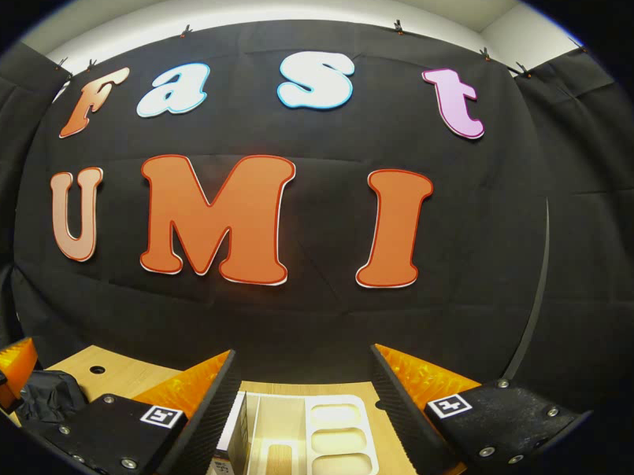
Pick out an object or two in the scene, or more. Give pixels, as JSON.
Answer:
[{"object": "white bookshelf", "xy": [291, 443]}]

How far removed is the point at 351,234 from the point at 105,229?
592mm

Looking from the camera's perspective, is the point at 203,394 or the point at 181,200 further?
the point at 181,200

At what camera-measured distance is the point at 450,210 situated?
54.4cm

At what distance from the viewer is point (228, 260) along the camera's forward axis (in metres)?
0.505

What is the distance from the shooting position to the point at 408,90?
0.521 meters

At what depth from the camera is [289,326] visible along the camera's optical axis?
1.816 feet

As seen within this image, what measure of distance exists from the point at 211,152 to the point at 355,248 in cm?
39.0

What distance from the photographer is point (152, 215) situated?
47.8cm

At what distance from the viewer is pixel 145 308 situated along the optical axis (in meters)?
0.518

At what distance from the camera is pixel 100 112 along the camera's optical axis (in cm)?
44.7

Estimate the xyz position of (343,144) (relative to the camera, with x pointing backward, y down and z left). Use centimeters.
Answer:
(-50.5, -22.5, -6.0)

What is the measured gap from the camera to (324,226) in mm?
514

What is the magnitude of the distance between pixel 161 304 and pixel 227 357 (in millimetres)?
528

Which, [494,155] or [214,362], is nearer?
[214,362]

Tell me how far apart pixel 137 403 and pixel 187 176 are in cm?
52.2

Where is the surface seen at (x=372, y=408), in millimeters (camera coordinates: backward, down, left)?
(-500, 495, -156)

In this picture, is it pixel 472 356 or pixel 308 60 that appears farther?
pixel 472 356
